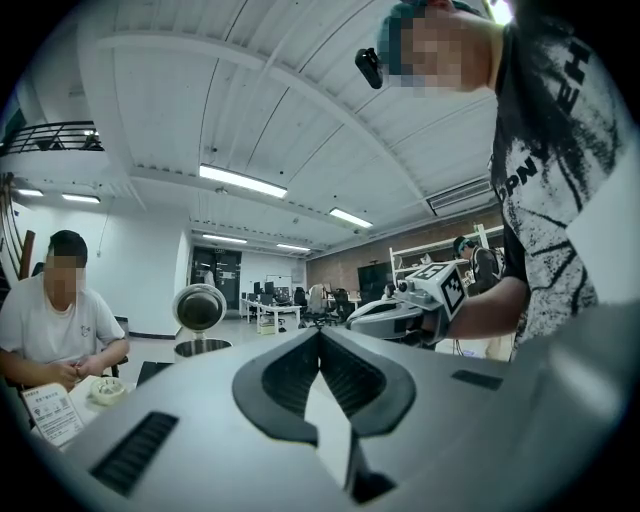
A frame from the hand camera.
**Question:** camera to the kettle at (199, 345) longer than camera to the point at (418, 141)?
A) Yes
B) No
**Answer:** B

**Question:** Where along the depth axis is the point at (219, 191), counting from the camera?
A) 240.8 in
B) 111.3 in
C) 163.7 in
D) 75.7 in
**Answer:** D

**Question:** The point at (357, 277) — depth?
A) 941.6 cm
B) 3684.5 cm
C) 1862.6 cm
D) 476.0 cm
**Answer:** D

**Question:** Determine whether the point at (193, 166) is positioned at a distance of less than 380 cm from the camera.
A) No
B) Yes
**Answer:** B

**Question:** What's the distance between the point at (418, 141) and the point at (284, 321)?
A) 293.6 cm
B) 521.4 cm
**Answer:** B

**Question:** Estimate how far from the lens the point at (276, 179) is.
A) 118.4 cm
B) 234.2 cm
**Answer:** B

